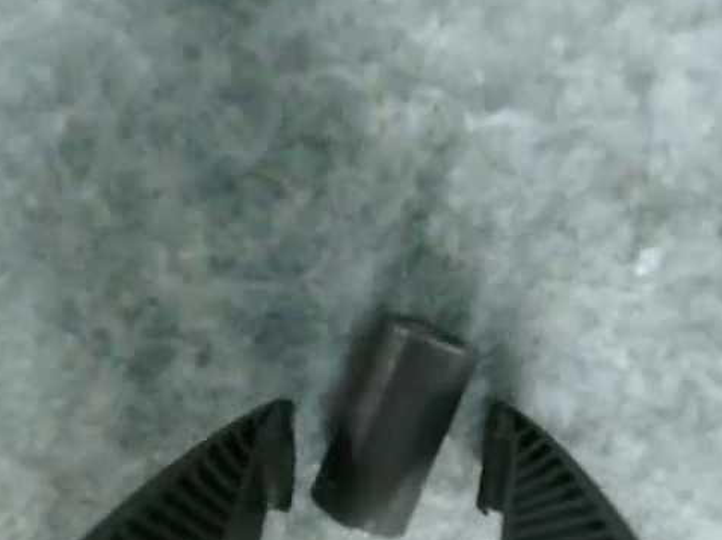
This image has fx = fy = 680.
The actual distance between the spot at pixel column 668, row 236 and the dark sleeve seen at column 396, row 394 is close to 5cm.
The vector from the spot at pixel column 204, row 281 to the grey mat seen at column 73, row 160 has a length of 3cm.
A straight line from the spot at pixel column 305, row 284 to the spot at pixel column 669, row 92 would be 7cm long.
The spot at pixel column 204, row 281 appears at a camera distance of 13cm.
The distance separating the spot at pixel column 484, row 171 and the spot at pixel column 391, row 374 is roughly 4cm.
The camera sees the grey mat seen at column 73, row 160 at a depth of 13cm.
